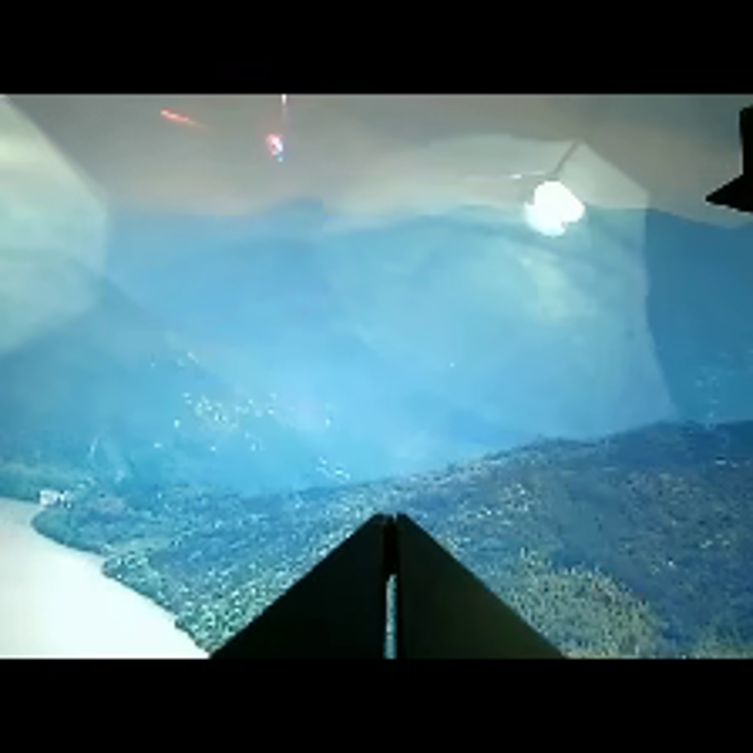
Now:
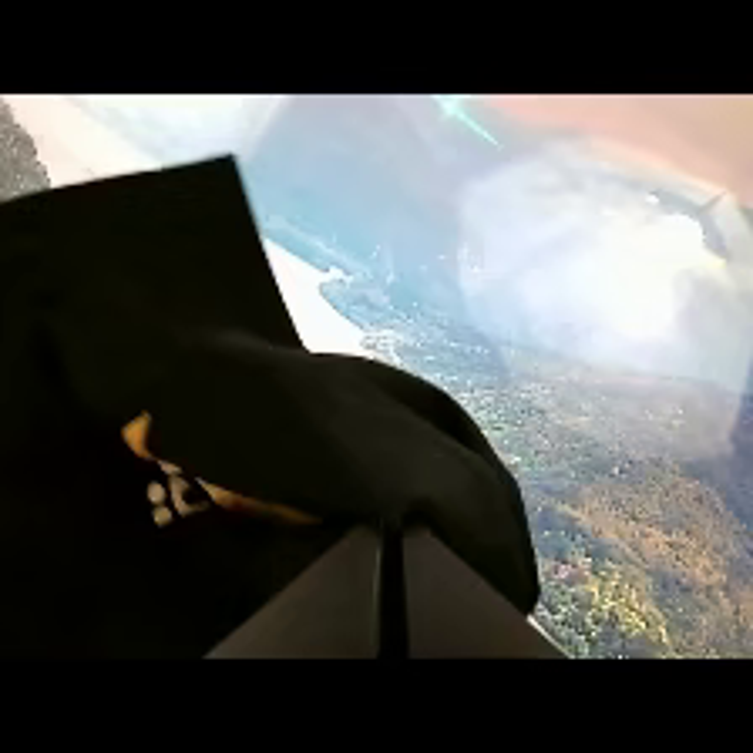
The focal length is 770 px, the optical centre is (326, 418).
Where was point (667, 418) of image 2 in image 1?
[509, 506]
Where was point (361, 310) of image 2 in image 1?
[93, 531]
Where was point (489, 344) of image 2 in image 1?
[264, 506]
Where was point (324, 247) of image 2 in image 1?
[26, 468]
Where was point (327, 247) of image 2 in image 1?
[30, 466]
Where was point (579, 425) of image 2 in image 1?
hidden
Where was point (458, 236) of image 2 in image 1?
[186, 388]
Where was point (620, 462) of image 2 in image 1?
hidden
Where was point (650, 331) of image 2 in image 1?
[452, 405]
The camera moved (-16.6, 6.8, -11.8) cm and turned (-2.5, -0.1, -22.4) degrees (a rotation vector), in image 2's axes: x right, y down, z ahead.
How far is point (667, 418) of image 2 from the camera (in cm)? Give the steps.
Same point in image 1: (509, 506)
Lens distortion: small
Corrected for the turn = (509, 506) rotated by (2.5, 0.1, 22.4) degrees = (469, 536)
Disparity in x = 469 - 667 = -198 px
Pixels from centre = 469 - 326 = 143 px
Depth = (focal length * move right - pixels from centre * move ahead) / disparity = (770 * (-16.6) - 143 * (-11.8)) / (-198) = (-12782 - (-1687.4)) / (-198) = -11094.6 / (-198) = 56.0 cm
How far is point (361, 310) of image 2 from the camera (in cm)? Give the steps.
Same point in image 1: (93, 531)
Lens distortion: small
Corrected for the turn = (93, 531) rotated by (2.5, 0.1, 22.4) degrees = (76, 401)
Disparity in x = 76 - 361 = -285 px
Pixels from centre = 76 - 326 = -250 px
Depth = (focal length * move right - pixels from centre * move ahead) / disparity = (770 * (-16.6) - (-250) * (-11.8)) / (-285) = (-12782 - 2950) / (-285) = -15732 / (-285) = 55.2 cm
